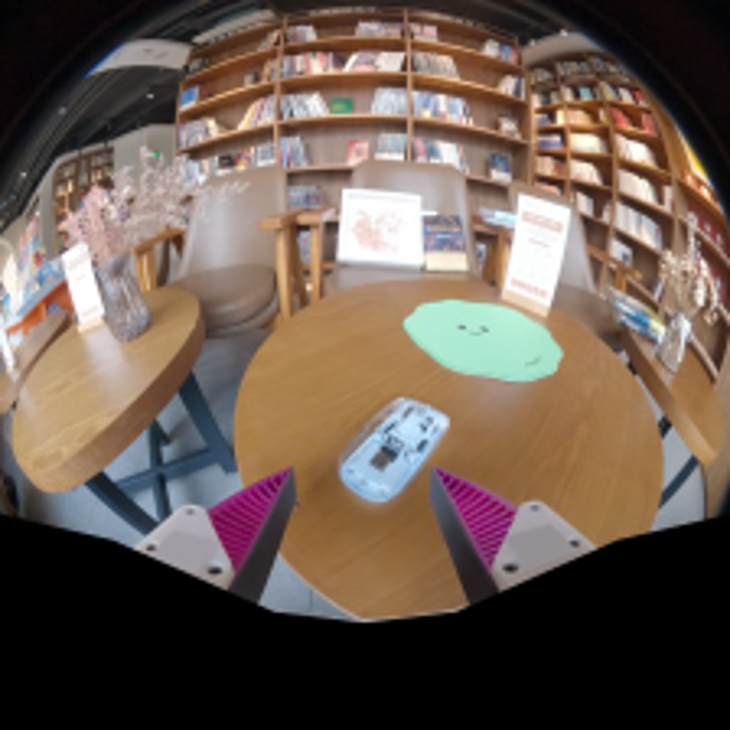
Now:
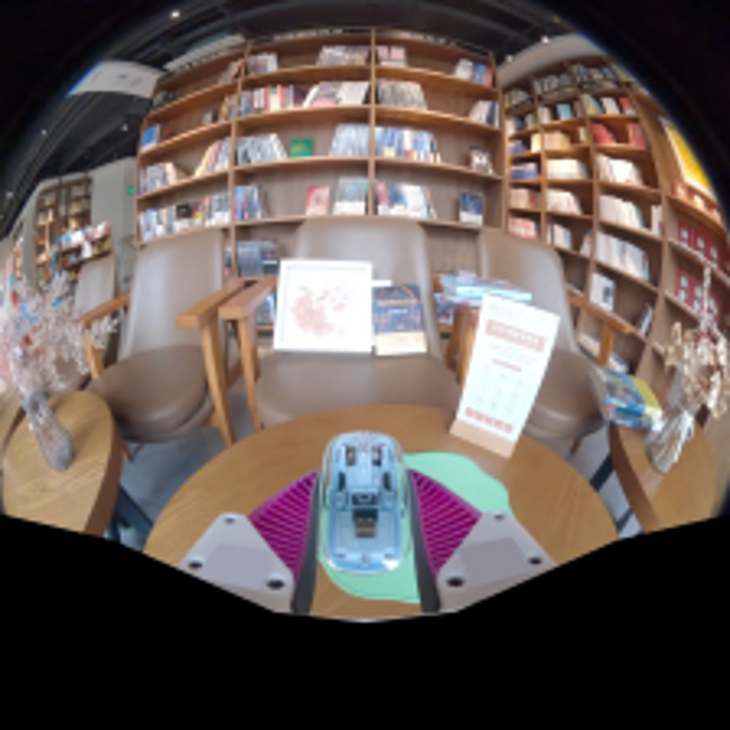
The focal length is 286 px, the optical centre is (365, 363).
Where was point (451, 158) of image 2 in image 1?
[482, 122]
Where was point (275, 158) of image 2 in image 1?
[318, 113]
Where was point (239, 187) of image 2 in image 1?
[284, 138]
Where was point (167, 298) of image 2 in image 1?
[229, 222]
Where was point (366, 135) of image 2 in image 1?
[404, 97]
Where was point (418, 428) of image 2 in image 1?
[476, 293]
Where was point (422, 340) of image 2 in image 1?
[464, 260]
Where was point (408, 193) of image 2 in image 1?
[444, 150]
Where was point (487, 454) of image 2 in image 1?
[529, 312]
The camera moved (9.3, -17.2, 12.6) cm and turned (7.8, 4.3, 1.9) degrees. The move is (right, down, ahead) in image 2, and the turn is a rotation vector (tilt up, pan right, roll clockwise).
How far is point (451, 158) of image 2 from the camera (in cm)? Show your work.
Same point in image 1: (482, 122)
Lens distortion: too large to triangulate
Depth by eye ≈ 158.7 cm
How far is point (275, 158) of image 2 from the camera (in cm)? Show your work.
Same point in image 1: (318, 113)
Lens distortion: too large to triangulate
Depth by eye ≈ 135.7 cm
